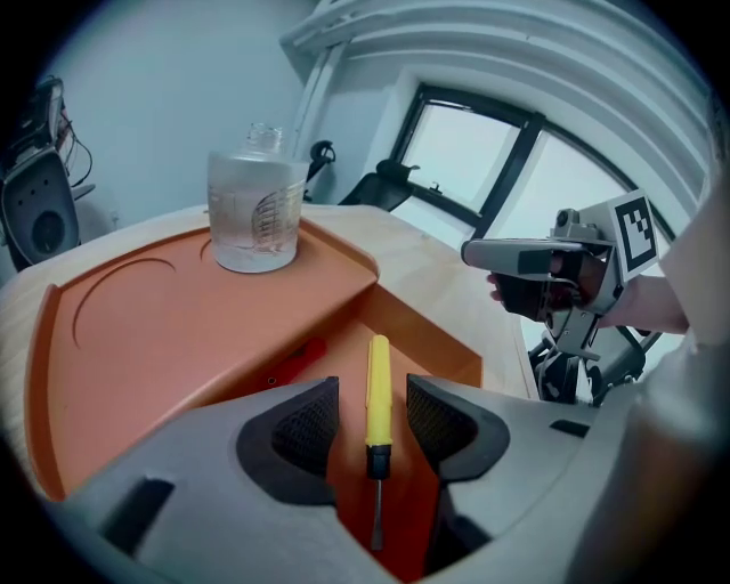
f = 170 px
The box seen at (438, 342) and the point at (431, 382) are 5.9 cm apart.
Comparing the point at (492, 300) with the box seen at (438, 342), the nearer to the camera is the box seen at (438, 342).
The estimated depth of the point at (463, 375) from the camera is 13.9 cm.
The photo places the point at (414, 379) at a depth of 10.3 cm.
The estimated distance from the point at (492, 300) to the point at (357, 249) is 42.0 cm.
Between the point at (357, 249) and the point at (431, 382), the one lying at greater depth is the point at (357, 249).
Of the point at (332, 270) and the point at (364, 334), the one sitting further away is the point at (364, 334).
